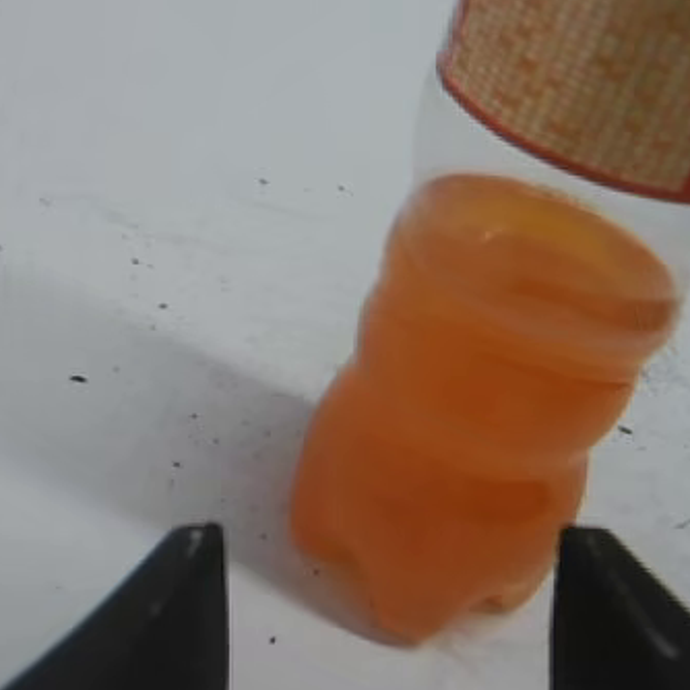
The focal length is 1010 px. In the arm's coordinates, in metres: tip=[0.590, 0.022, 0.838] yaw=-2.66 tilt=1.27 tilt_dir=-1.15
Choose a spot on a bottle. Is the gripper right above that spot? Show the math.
Bottle: at (655, 21)
Spot straight below the gripper: below the picture
Offset right in the picture: about 0.027 m
Offset up in the picture: about 0.059 m
Picture right, in the arm's axes = (cos(yaw), sin(yaw)) = (cos(-2.66), sin(-2.66)) = (-0.886, -0.463)
Picture up, in the arm's axes = (-sin(yaw), cos(yaw)) = (0.463, -0.886)
Move = offset right * picture right + offset up * picture up = 0.027 * (-0.886, -0.463) + 0.059 * (0.463, -0.886) = (0.003, -0.065) m
Target = tip + move = (0.590, 0.022) + (0.003, -0.065) = (0.593, -0.043) m
Distance to move = sqrt(0.003^2 + (-0.065)^2) = 0.065 m
Lined up (within 0.02 m)? 0.065 >= 0.02, so no
